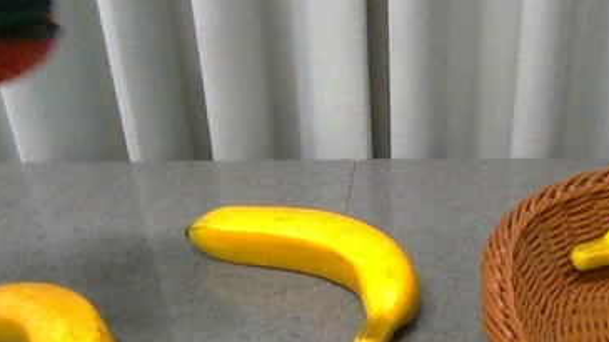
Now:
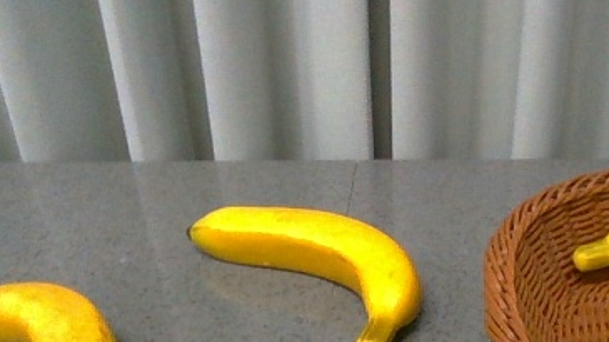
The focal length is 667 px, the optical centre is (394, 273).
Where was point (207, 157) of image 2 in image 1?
[206, 157]
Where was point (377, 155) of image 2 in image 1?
[376, 155]
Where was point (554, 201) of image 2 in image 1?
[552, 200]
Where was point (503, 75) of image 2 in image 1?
[501, 75]
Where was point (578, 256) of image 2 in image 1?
[576, 255]
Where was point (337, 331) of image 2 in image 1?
[336, 330]
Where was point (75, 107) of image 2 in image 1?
[74, 107]
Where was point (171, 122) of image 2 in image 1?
[169, 122]
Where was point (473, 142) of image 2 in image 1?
[471, 142]
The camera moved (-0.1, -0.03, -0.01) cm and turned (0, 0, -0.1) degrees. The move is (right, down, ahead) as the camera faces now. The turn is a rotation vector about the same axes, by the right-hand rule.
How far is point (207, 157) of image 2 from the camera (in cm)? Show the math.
In image 1: (206, 157)
Lens distortion: small
Without the rotation = (206, 157) rotated by (0, 0, 0.1) degrees = (206, 157)
Parallax in x = 206 - 207 = -1 px, too small to triangulate
Estimated depth ≈ 67.7 cm
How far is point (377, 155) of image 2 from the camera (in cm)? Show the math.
In image 1: (376, 155)
Lens distortion: small
Without the rotation = (376, 155) rotated by (0, 0, 0.1) degrees = (376, 155)
Parallax in x = 376 - 377 = -1 px, too small to triangulate
Estimated depth ≈ 66.9 cm
